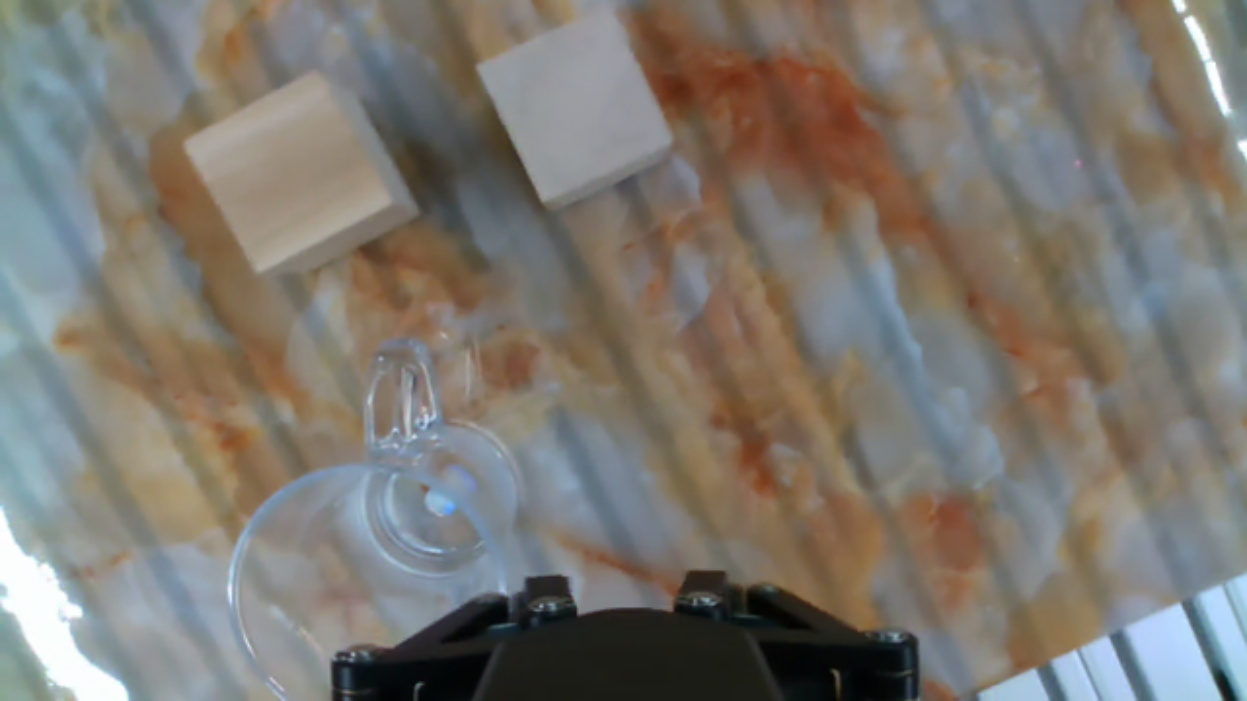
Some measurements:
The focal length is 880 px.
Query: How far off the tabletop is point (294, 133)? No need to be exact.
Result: 6 cm
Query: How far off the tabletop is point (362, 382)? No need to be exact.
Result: 0 cm
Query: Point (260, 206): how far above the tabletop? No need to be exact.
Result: 6 cm
